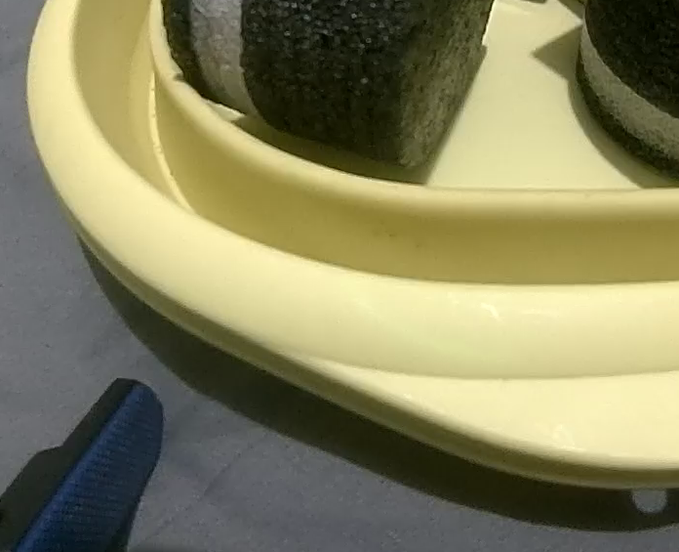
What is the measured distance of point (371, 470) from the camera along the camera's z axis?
10.9cm

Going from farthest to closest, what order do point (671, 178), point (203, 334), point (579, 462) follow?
point (671, 178) → point (203, 334) → point (579, 462)

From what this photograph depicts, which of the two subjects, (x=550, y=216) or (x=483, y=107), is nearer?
(x=550, y=216)

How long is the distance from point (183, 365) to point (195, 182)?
4.0 cm

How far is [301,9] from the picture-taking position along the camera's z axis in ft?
0.297

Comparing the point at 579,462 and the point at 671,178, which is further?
the point at 671,178

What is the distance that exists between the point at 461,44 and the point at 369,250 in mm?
48

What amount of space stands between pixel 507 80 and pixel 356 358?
92 mm

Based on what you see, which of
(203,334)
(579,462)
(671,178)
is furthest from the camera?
(671,178)

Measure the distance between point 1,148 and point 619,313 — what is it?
0.170 m

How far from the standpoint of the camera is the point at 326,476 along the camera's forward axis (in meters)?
0.109

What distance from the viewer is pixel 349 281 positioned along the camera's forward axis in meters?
0.086

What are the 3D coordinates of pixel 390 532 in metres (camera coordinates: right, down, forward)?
(0.008, 0.048, 0.103)

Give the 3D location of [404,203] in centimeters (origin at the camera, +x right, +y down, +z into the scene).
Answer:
(1.1, -1.2, 10.0)

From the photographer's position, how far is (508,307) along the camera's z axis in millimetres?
81

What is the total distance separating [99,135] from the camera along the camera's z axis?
105 millimetres

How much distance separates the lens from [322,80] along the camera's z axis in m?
0.097

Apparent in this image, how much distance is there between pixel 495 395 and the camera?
3.17 inches

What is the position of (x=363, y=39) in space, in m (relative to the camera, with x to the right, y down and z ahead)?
(0.003, -0.037, 0.089)

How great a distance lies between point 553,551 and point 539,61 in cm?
11.8

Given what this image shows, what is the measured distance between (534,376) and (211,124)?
0.076 metres

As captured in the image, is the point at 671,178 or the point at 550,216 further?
the point at 671,178

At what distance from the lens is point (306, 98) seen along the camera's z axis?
0.333ft
